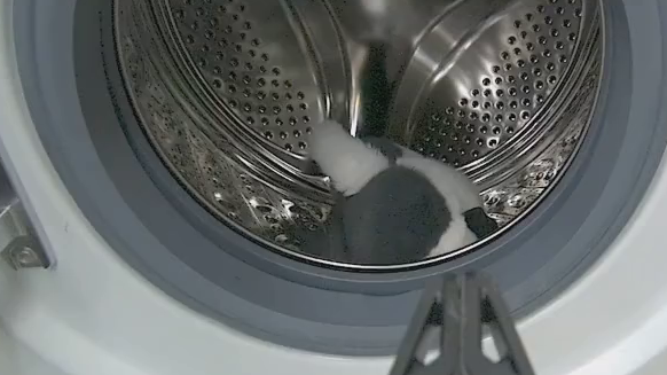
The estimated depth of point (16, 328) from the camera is 378 mm.
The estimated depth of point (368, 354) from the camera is 385 mm.
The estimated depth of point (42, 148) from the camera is 336 mm.
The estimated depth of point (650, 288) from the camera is 333 mm.
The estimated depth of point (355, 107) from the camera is 700 mm.
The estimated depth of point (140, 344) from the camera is 396 mm.
